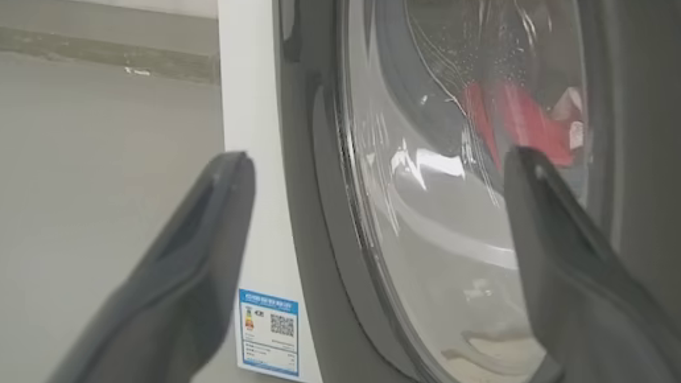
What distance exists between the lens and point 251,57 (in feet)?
1.865

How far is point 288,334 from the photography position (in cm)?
72.6

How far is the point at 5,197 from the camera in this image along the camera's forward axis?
1.143 meters

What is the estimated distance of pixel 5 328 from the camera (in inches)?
34.17

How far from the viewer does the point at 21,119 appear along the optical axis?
1408 millimetres

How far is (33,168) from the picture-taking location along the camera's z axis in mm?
1234

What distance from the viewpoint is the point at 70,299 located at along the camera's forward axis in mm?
917

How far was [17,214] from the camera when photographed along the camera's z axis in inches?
43.02
